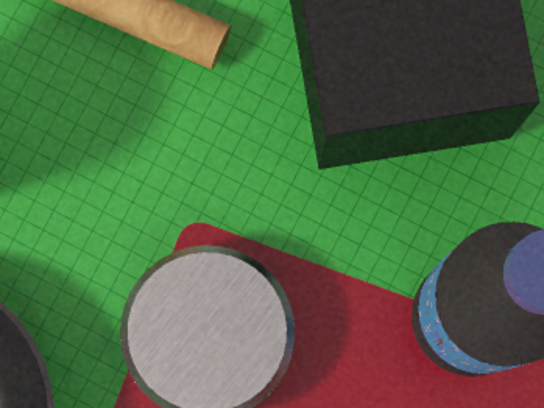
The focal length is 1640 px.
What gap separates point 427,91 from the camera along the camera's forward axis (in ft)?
2.469

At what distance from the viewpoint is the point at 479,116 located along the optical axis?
0.761 m

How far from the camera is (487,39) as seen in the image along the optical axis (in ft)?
2.481

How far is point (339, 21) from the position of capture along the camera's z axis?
0.757m

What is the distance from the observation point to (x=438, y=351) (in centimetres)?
77.4

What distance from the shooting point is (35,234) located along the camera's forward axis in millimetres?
836
